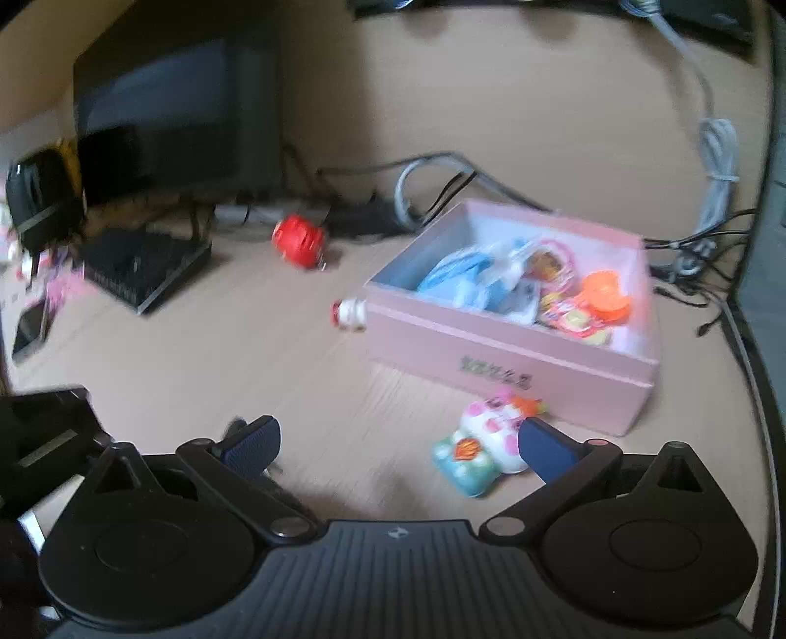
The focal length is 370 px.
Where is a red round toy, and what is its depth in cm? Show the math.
Position in the image: (300, 241)
Endpoints: (290, 264), (311, 222)
Size in pixels = sqrt((311 - 290)**2 + (264 - 222)**2) = 47 px
Real size ~ 5.2 cm
Depth = focal length * real size / size in pixels = 370 * 5.2 / 47 = 40.9 cm
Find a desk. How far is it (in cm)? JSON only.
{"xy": [236, 354], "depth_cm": 29.1}
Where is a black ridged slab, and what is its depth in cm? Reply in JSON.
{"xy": [148, 268], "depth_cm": 37.4}
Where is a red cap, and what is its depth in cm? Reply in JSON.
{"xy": [335, 314], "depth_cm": 29.7}
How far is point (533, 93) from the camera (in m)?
0.320
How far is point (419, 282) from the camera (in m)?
0.293
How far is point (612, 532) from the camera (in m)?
0.049
